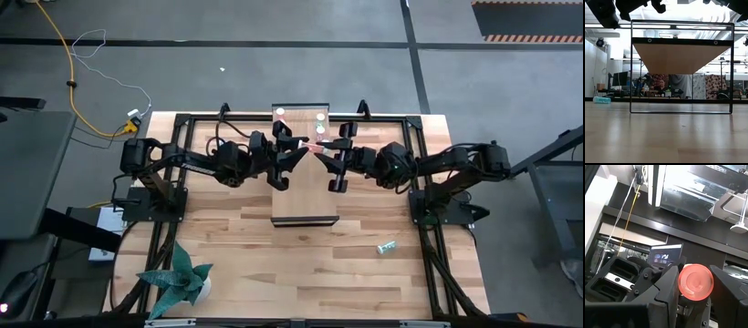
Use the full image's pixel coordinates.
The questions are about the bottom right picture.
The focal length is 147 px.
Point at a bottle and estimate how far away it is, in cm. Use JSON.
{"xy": [696, 281], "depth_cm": 9.1}
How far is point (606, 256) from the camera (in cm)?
330.6
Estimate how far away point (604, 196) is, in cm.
335.9
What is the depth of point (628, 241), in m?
3.420
